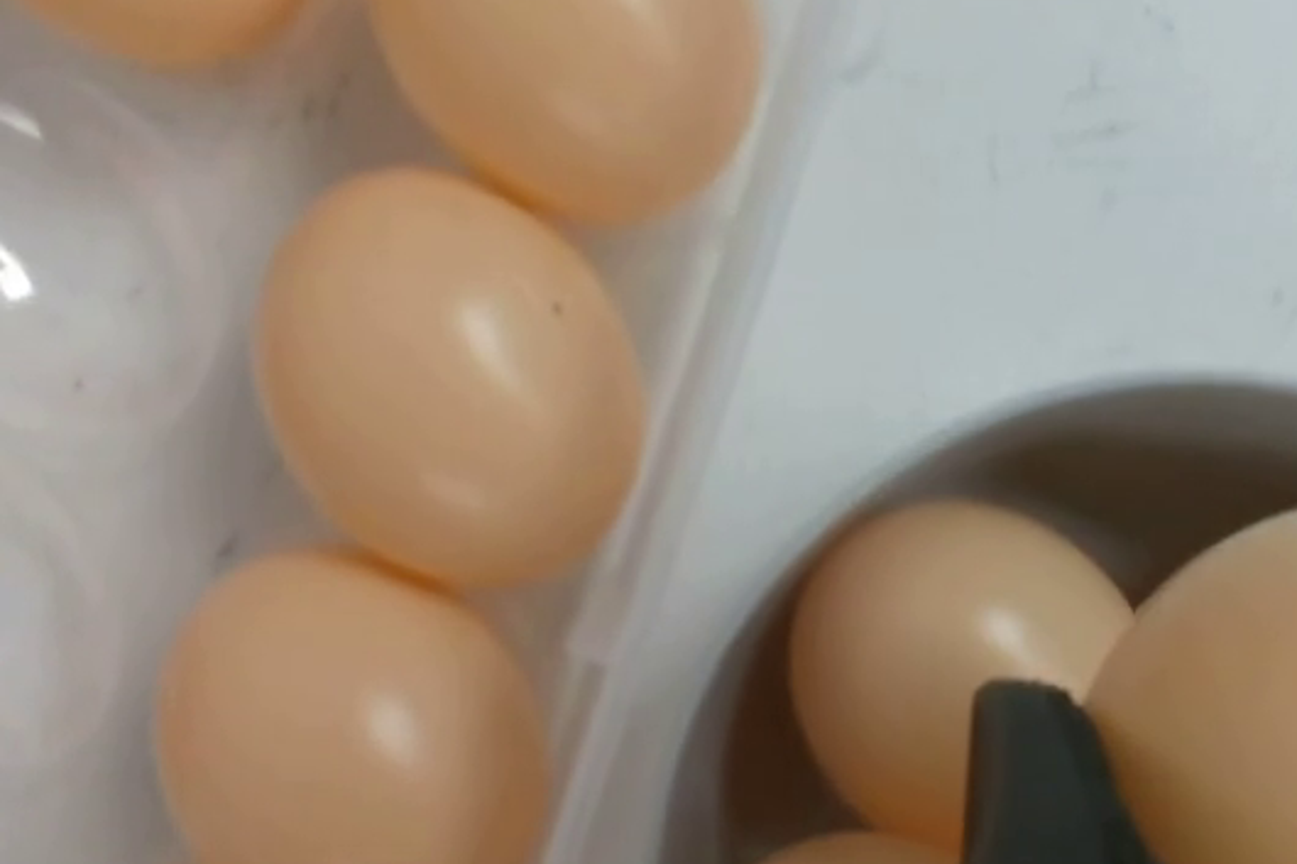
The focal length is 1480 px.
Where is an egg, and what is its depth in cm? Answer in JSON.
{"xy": [449, 373], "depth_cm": 16.9}
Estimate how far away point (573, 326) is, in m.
0.178
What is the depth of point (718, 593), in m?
0.215
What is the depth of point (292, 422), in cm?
17.4
